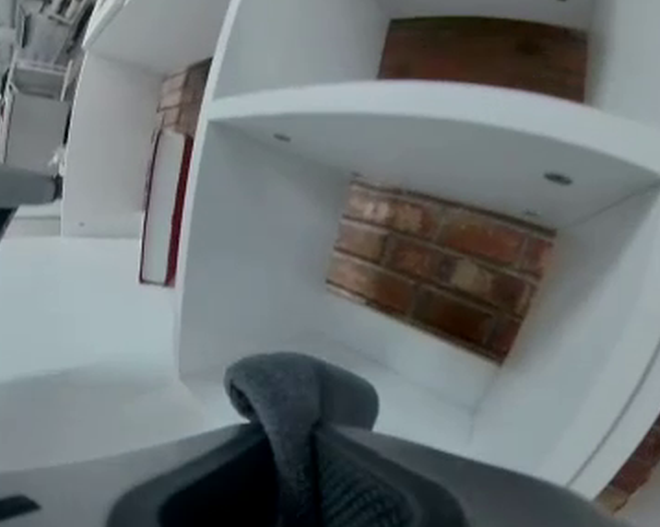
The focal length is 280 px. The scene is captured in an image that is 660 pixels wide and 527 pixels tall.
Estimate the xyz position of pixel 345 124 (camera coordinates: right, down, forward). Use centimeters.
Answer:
(0.9, -7.5, 14.2)

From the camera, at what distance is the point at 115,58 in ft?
1.727

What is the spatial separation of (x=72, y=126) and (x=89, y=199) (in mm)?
207

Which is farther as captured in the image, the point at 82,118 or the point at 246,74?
the point at 82,118

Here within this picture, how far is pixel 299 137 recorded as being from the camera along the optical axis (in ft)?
0.637

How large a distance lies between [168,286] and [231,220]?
330mm

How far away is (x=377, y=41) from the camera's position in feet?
1.067

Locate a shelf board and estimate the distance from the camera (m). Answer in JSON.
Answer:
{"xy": [445, 135], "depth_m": 0.119}

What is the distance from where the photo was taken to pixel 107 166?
0.624 metres

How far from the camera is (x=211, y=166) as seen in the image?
7.86 inches

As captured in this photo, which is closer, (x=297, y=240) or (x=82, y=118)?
(x=297, y=240)

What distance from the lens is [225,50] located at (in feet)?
0.571

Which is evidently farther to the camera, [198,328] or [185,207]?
[198,328]

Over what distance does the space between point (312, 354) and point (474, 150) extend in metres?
0.308

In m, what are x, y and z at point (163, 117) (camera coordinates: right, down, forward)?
(-0.557, -0.514, 0.793)

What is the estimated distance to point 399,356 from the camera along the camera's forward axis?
0.359m

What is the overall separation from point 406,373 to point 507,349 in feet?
0.512

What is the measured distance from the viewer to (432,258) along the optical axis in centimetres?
41.2
